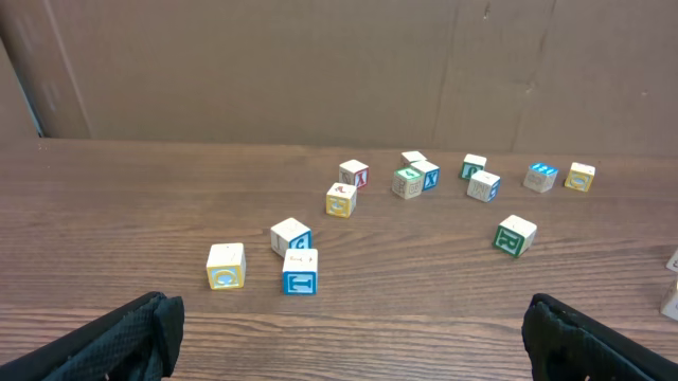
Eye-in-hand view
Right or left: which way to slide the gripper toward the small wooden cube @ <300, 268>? left
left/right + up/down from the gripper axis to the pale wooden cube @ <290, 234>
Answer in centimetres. 5.0 cm to the left and 11.8 cm down
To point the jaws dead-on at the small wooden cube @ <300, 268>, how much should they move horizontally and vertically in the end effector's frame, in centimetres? 3.6 cm to the left and 12.4 cm down
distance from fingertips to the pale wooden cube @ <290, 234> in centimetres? 25.4 cm
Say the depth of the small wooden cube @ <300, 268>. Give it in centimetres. 30.6 cm
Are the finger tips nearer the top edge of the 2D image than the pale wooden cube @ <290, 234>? no
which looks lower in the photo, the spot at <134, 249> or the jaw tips the jaw tips
